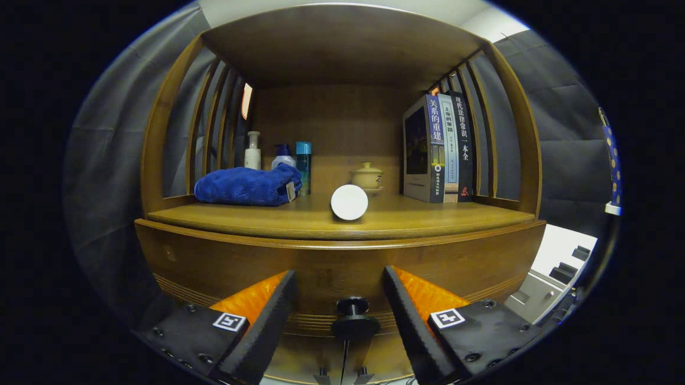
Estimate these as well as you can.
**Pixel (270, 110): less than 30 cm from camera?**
Nope

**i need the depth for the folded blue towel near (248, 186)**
28.6 cm

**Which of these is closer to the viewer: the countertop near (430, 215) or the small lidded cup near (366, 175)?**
The countertop

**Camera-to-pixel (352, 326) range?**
10.6 cm

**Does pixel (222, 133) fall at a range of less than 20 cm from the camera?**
Nope

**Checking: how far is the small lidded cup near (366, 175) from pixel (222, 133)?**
36.7 cm

